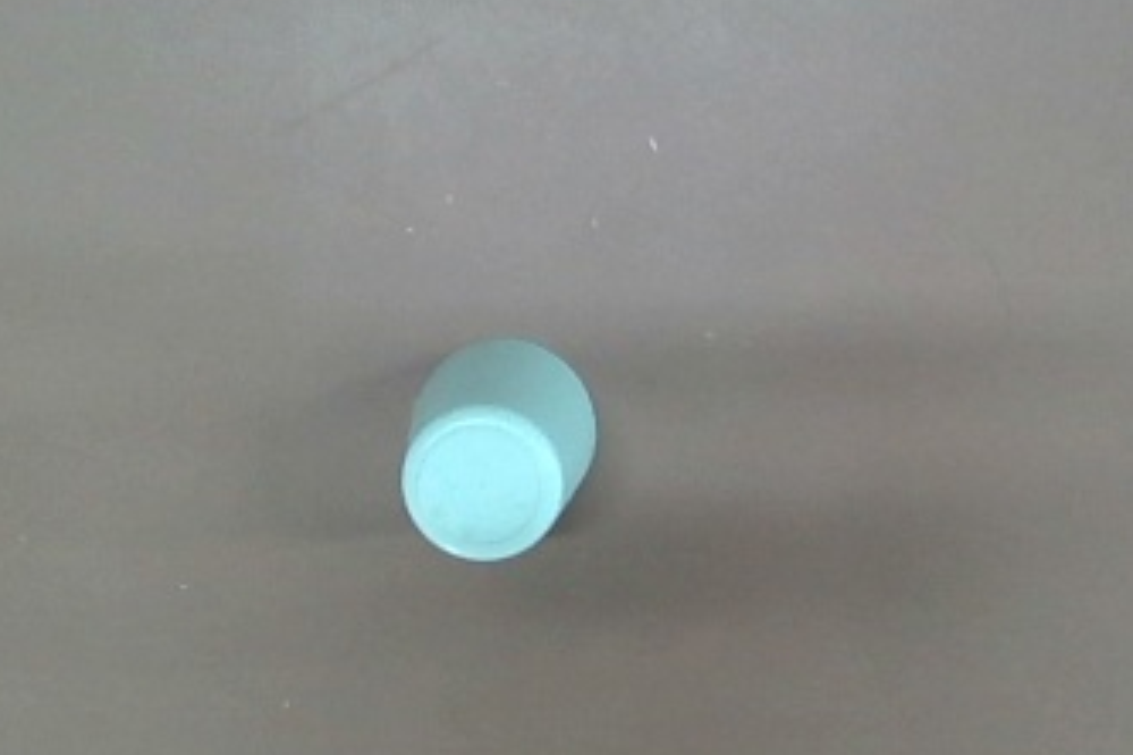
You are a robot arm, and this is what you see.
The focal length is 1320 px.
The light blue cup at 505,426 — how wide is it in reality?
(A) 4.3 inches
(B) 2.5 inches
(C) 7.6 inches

(B) 2.5 inches

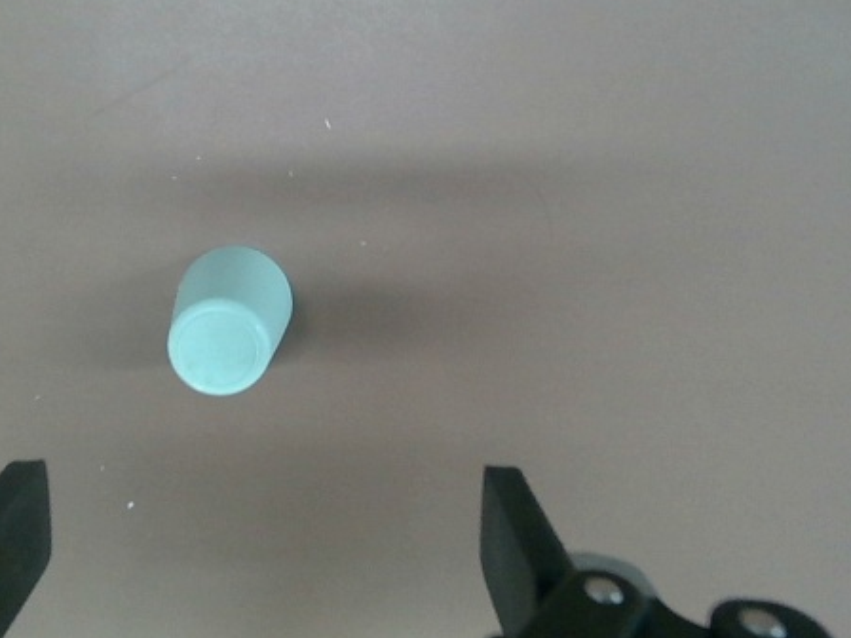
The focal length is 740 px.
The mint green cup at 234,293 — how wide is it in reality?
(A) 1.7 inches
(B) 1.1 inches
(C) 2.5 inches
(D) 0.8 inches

(C) 2.5 inches

